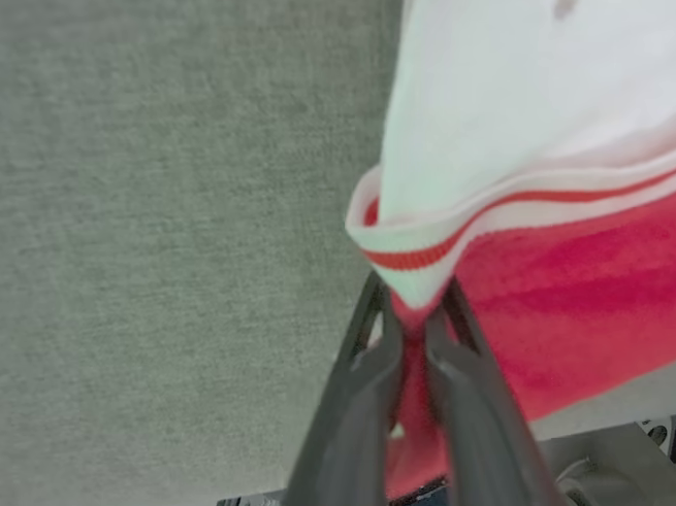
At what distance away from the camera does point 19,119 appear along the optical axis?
0.123 m

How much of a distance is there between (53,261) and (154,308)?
28 mm

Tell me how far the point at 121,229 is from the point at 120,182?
0.044 ft

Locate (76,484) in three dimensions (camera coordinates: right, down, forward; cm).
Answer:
(-8.2, 7.3, 18.2)

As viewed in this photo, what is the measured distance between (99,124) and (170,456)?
10.9 centimetres

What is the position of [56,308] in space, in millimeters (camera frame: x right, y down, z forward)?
(-76, 14, 152)

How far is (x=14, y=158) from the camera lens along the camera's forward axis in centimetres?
12.8

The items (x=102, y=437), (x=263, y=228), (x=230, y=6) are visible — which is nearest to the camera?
(x=230, y=6)

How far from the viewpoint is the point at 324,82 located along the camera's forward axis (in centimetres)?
11.3

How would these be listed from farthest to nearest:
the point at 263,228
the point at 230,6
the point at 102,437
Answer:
the point at 102,437, the point at 263,228, the point at 230,6

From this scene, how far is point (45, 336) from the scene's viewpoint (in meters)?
0.157

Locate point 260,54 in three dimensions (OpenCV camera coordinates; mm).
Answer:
(-17, -44, 112)

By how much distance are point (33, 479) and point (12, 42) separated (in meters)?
0.138

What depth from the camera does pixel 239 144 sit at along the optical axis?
0.403 feet

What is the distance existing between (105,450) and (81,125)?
0.107m

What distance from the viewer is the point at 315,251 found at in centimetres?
13.7

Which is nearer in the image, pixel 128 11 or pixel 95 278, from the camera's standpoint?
pixel 128 11

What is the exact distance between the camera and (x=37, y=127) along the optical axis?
0.124m

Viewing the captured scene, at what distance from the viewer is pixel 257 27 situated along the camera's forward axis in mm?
109

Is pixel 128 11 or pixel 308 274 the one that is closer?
pixel 128 11

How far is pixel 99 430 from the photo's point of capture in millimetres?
173

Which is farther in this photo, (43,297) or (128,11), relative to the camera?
(43,297)

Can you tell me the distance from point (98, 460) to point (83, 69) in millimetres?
124
